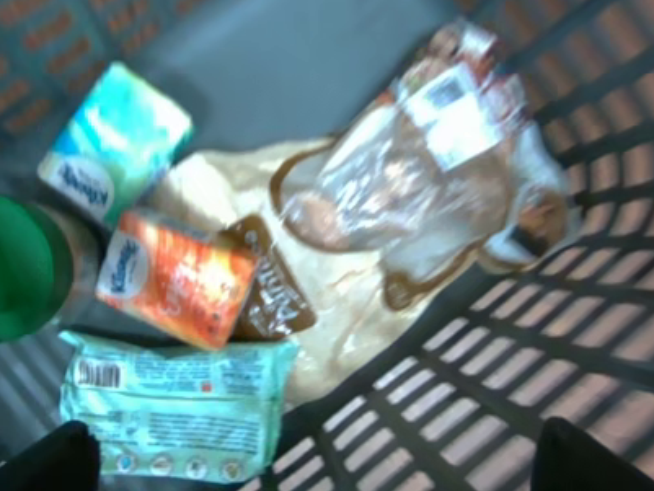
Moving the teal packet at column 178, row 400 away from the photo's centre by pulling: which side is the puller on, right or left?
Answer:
left
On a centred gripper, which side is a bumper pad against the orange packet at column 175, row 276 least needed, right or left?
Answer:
right
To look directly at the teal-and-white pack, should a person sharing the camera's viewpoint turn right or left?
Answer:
left
